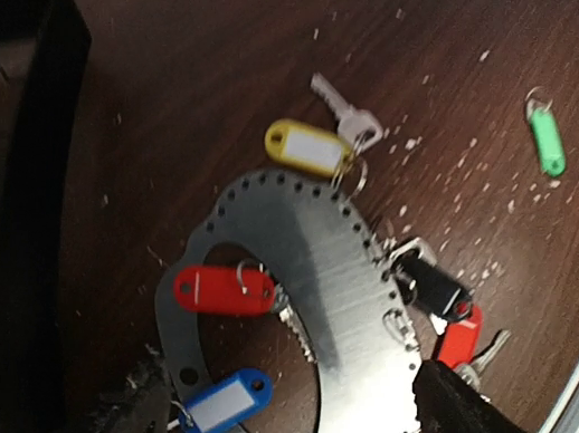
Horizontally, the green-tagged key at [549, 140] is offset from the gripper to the right.
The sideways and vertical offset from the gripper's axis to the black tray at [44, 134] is 11 centimetres left and 5 centimetres up.
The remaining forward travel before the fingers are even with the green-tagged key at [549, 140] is 15 centimetres.
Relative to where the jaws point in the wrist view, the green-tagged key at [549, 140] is 3 centimetres up.
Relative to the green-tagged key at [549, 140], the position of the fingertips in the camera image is lower.
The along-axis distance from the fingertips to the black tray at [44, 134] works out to 7 centimetres.
